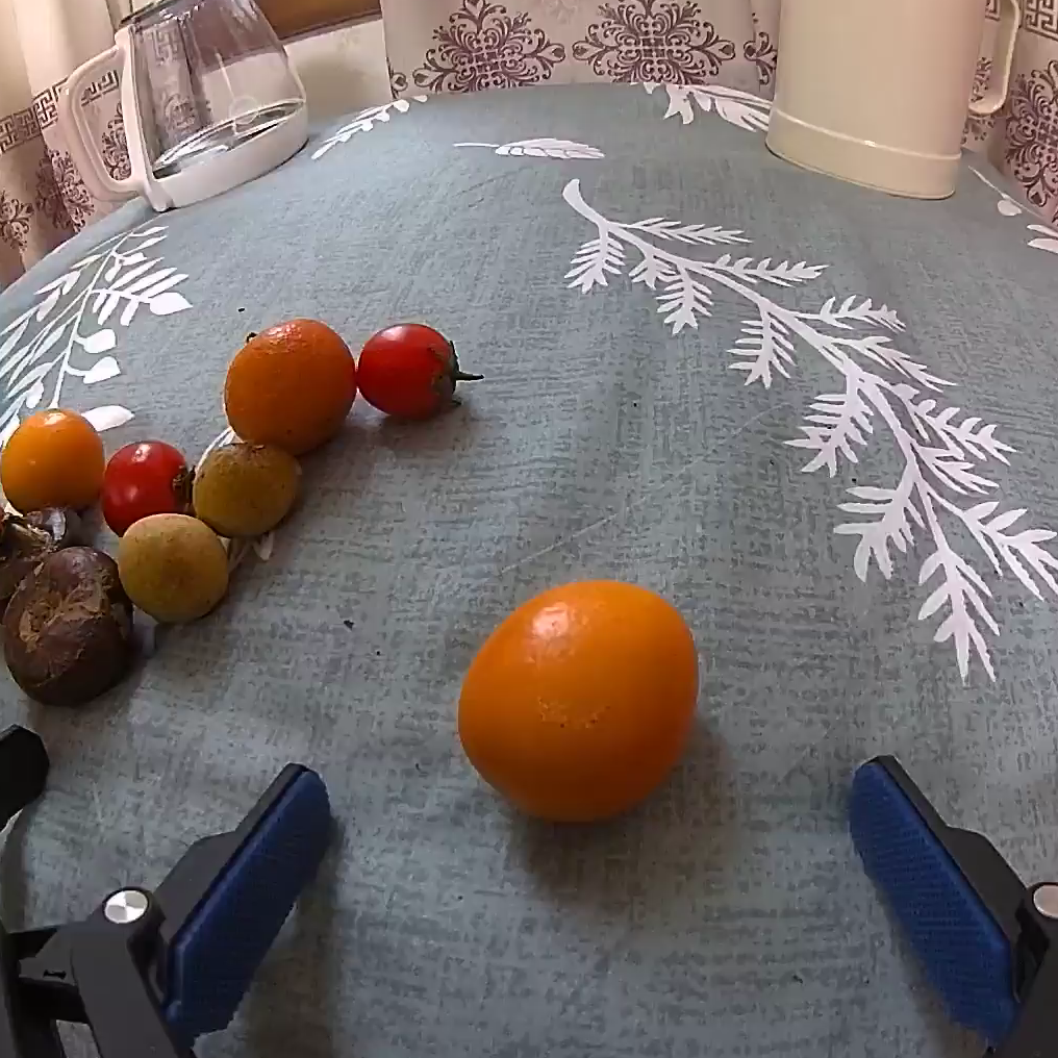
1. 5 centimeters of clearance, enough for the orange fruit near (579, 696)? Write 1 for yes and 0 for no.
1
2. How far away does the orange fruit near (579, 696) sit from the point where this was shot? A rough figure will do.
about 9 centimeters
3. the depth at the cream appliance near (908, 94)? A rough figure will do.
about 24 centimeters
